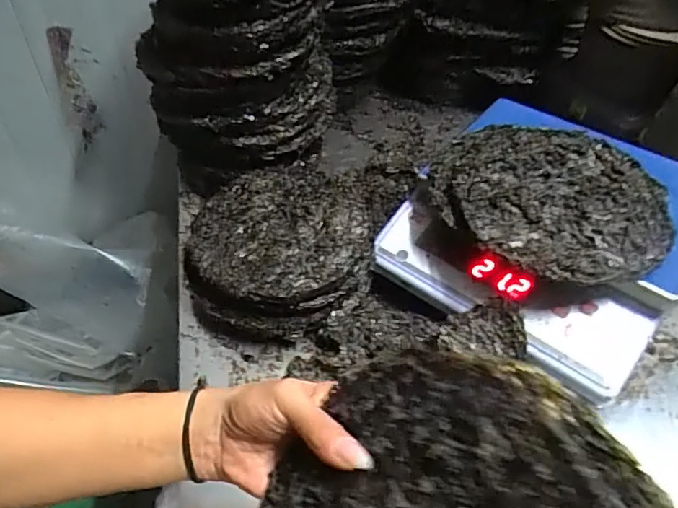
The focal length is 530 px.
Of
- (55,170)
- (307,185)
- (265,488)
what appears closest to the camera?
(265,488)

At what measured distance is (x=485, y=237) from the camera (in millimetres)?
541

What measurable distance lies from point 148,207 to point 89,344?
1.010 feet

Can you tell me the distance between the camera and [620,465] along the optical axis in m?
0.25

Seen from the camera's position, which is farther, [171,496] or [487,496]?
[171,496]

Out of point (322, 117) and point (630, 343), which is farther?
point (322, 117)

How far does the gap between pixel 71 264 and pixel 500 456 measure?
775 mm

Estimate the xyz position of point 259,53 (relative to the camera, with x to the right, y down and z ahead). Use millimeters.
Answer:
(-95, -233, 615)

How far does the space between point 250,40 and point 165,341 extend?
0.52 m

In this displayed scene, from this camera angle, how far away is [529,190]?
22.95 inches

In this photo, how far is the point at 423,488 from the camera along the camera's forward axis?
270 mm

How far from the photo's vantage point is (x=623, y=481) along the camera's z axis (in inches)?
9.57

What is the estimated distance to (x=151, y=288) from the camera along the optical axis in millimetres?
933

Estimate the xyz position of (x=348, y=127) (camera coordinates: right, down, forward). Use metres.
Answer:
(0.011, -0.209, 0.886)

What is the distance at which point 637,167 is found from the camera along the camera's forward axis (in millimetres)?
610

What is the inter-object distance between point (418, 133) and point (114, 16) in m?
0.57

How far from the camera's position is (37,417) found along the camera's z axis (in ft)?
1.18

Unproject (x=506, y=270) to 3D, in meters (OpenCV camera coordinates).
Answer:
(0.174, 0.017, 0.587)

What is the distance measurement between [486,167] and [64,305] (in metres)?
0.69

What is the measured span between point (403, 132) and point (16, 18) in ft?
2.26

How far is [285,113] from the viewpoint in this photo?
26.94 inches

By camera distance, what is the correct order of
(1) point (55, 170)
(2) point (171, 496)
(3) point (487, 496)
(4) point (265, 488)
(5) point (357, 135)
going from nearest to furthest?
(3) point (487, 496) → (4) point (265, 488) → (2) point (171, 496) → (5) point (357, 135) → (1) point (55, 170)

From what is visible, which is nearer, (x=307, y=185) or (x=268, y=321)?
(x=268, y=321)
